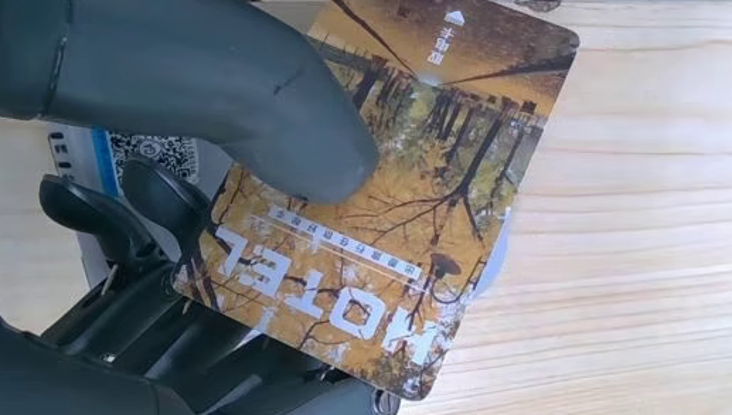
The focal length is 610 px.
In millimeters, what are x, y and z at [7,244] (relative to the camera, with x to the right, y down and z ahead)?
(-112, 12, 187)

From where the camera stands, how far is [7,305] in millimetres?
193

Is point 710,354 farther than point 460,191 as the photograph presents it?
Yes

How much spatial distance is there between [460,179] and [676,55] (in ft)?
0.412

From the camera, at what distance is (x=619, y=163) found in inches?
8.69

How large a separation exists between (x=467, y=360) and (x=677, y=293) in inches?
3.46

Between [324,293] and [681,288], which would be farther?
[681,288]

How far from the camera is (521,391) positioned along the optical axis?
248 mm

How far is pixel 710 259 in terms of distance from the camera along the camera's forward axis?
0.241 meters

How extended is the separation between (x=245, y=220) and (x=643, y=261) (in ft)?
0.559

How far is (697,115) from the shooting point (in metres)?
0.220

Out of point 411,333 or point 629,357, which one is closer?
point 411,333

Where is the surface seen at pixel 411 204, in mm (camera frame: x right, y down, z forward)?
(9, 0, 129)

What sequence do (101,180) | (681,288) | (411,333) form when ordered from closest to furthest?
(411,333) < (101,180) < (681,288)

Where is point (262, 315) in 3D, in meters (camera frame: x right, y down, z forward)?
(-0.022, 0.023, 0.126)

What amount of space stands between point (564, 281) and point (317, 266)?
0.138 metres

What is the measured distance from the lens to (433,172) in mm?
130

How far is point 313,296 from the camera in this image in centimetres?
12.6

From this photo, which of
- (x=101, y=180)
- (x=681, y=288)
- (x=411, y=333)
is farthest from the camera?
(x=681, y=288)

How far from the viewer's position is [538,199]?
0.725 feet

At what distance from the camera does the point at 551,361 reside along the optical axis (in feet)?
0.806

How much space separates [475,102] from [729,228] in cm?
16.0

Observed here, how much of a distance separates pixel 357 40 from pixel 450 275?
0.055 meters
